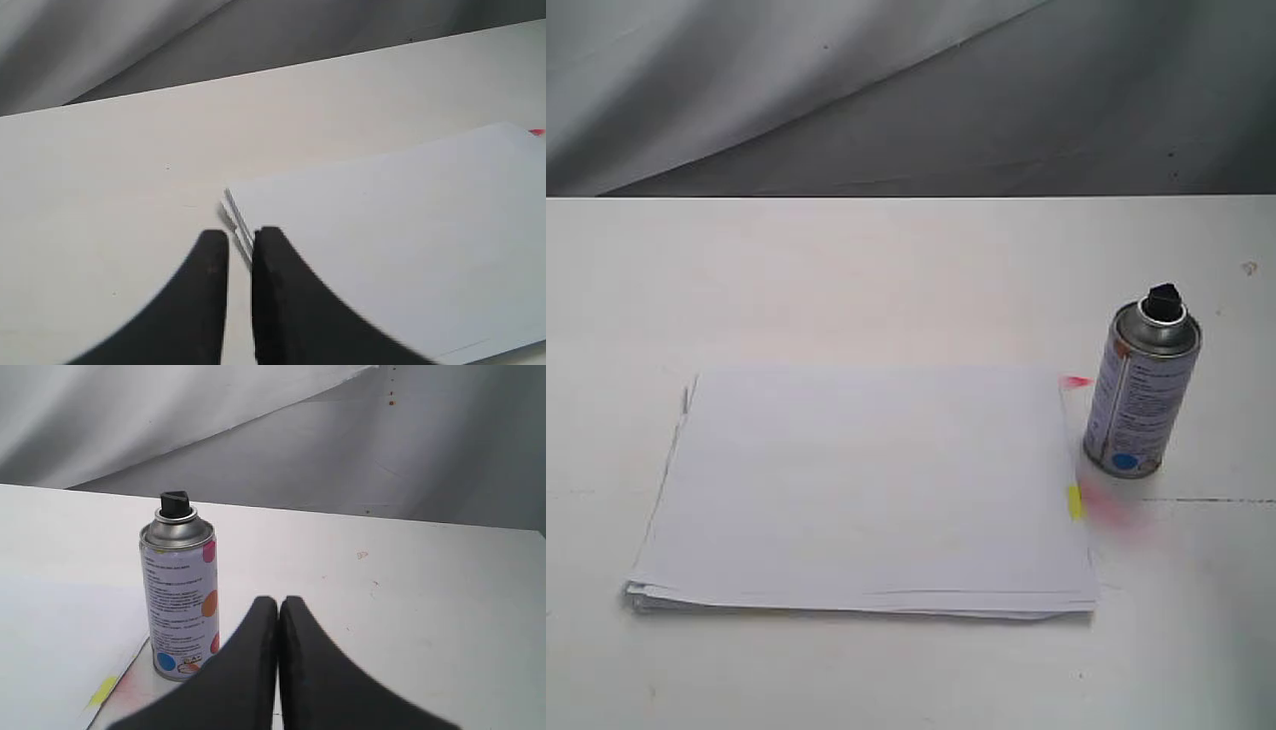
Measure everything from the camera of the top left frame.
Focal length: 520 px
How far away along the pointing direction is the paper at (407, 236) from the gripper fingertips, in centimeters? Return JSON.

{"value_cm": 26.0}

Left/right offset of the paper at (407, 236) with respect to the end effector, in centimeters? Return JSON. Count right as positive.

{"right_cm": 13.3}

